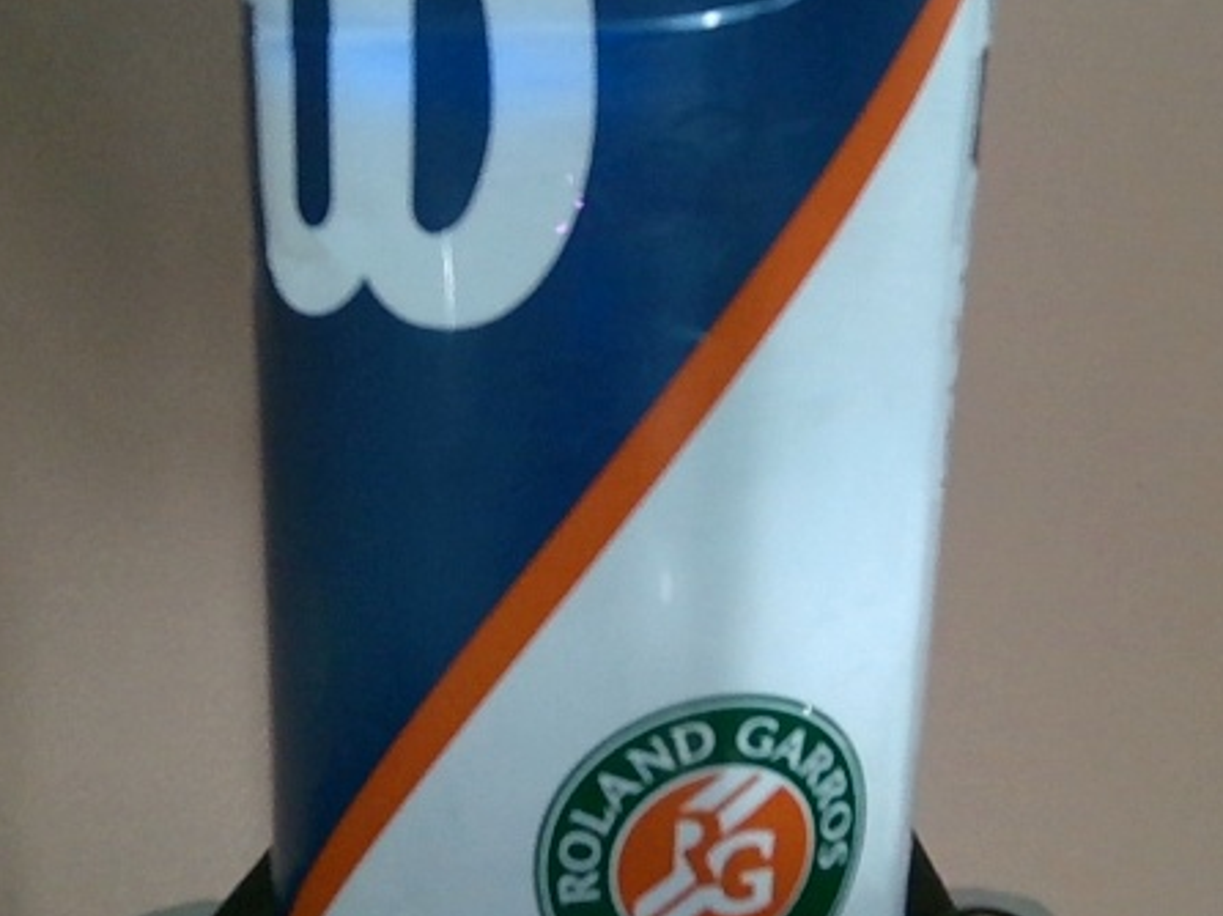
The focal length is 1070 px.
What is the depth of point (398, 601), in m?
0.09
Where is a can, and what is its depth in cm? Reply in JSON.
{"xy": [618, 69], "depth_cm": 7.7}
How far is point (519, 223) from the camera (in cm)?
8.0
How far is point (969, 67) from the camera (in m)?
0.09
